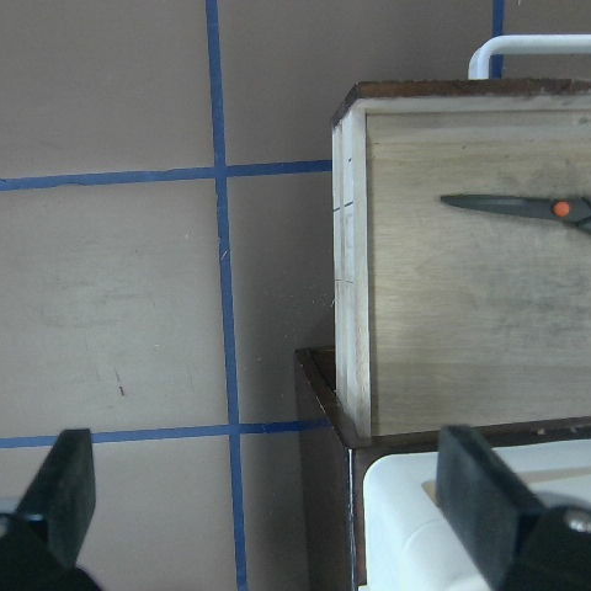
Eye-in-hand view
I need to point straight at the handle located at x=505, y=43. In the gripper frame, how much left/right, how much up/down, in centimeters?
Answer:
Aligning the claw with the handle located at x=505, y=43 in the gripper's frame takes 15.5 cm right and 14.8 cm up.
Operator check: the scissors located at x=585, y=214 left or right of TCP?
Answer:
From what I can see, right.
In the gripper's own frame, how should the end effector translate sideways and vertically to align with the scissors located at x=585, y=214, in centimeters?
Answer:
The gripper should go 22.7 cm right and 4.3 cm up.
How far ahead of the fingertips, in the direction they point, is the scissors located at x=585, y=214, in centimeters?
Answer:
24.9 cm from the fingertips.
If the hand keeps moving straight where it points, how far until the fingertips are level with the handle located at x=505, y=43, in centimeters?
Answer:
22.9 cm.
